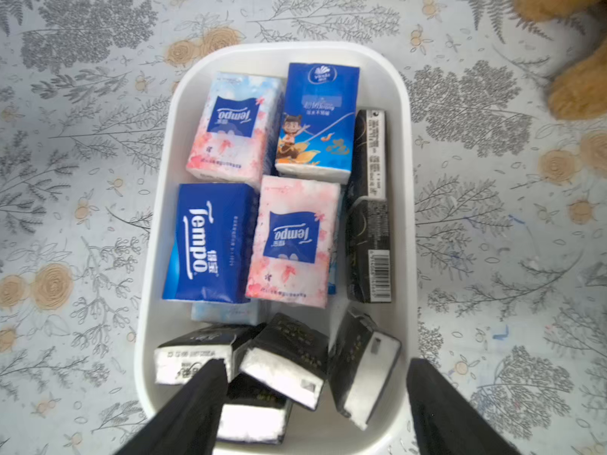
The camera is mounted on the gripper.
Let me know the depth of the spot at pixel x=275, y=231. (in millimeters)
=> It's about 160 millimeters away.
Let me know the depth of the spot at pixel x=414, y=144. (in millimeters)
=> It's about 224 millimeters away.
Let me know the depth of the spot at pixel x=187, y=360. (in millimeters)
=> It's about 150 millimeters away.
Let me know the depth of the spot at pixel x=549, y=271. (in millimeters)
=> It's about 193 millimeters away.
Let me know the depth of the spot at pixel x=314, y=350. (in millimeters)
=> It's about 162 millimeters away.
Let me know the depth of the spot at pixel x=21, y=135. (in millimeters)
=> It's about 273 millimeters away.
